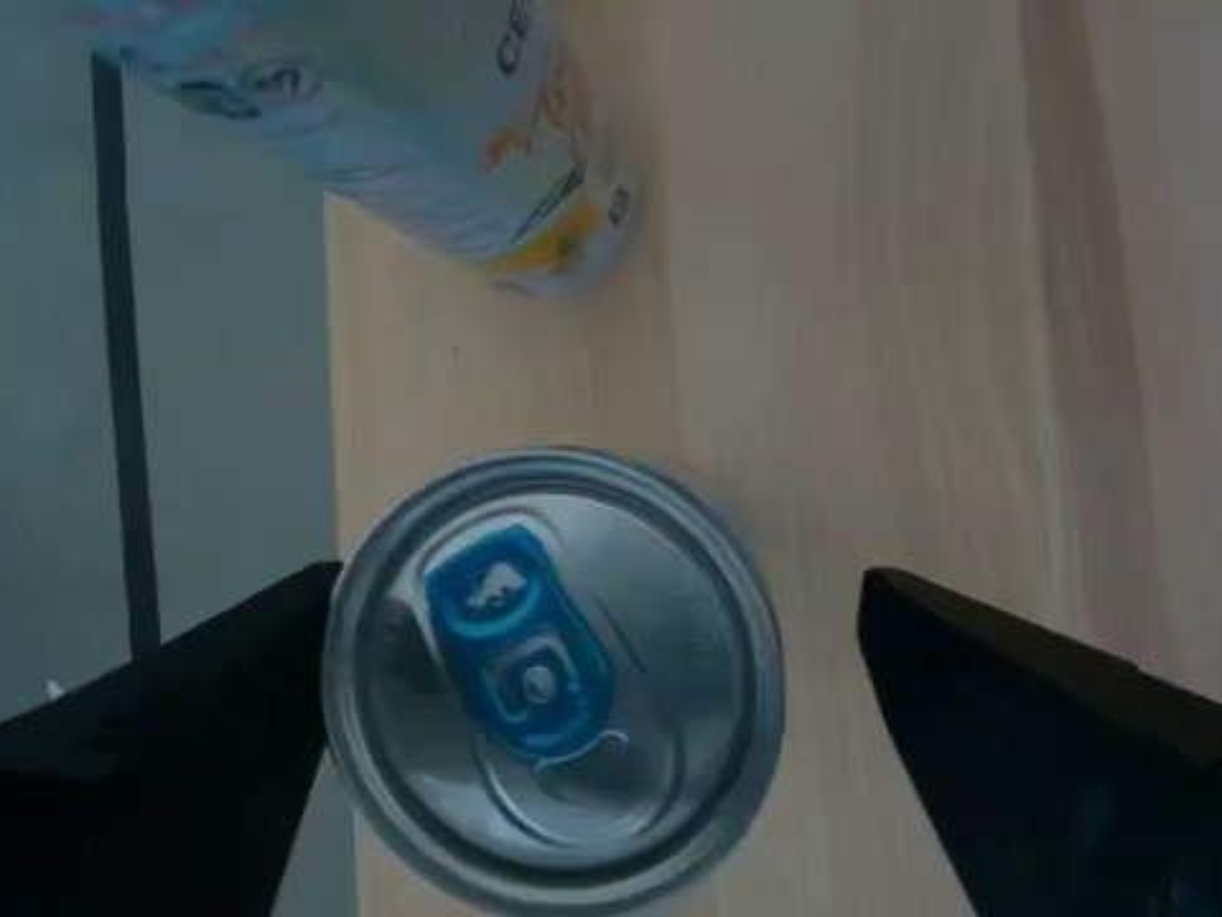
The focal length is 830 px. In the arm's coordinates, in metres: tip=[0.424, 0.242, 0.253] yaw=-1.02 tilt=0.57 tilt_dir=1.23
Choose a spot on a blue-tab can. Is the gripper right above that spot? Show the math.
Blue-tab can: at (556, 676)
Spot straight below the gripper: (629, 611)
Offset right in the picture ≈ -0.002 m
Offset up in the picture ≈ -0.006 m
Picture right, in the arm's axes = (cos(yaw), sin(yaw)) = (cos(-1.02), sin(-1.02)) = (0.523, -0.852)
Picture up, in the arm's axes = (-sin(yaw), cos(yaw)) = (0.852, 0.523)
Move = offset right * picture right + offset up * picture up = -0.002 * (0.523, -0.852) + (-0.006) * (0.852, 0.523) = (-0.006, -0.001) m
New position = tip + move = (0.424, 0.242) + (-0.006, -0.001) = (0.418, 0.241) m
Distance to move = sqrt((-0.006)^2 + (-0.001)^2) = 0.006 m
Lined up (within 0.02 m)? 0.006 < 0.02, so yes
